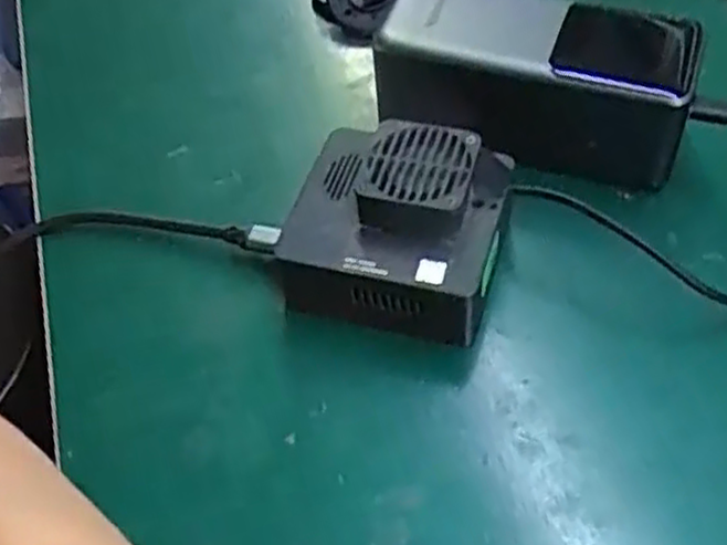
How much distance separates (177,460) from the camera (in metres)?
0.300

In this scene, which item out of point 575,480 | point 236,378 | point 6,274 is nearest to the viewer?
point 575,480

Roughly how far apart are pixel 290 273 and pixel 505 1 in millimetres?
154

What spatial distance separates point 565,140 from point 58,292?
0.735 feet

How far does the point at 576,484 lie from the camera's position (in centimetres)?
27.9

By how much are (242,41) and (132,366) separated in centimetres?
22.4

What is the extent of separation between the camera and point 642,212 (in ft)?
1.162

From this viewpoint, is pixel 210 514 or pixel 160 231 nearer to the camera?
pixel 210 514

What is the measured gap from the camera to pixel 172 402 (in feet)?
1.014

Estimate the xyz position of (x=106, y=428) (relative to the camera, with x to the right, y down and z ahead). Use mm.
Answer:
(-94, 57, 309)

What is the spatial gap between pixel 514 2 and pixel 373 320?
0.494ft

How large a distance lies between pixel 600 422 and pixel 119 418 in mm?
174

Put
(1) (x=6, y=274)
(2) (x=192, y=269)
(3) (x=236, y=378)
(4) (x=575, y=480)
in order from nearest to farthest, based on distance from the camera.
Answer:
1. (4) (x=575, y=480)
2. (3) (x=236, y=378)
3. (2) (x=192, y=269)
4. (1) (x=6, y=274)

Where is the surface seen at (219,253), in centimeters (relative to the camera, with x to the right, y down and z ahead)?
(-5.9, -0.7, 35.3)

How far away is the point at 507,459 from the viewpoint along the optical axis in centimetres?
28.4

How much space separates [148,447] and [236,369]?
0.140ft

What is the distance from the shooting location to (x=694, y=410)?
0.968 ft

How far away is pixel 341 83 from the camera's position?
0.420 meters

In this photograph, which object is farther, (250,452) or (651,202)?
(651,202)

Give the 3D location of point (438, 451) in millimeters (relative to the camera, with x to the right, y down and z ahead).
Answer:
(26, 62, 289)

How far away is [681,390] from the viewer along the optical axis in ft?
0.984

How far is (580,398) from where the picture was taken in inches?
11.82

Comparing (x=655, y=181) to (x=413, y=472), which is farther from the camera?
(x=655, y=181)
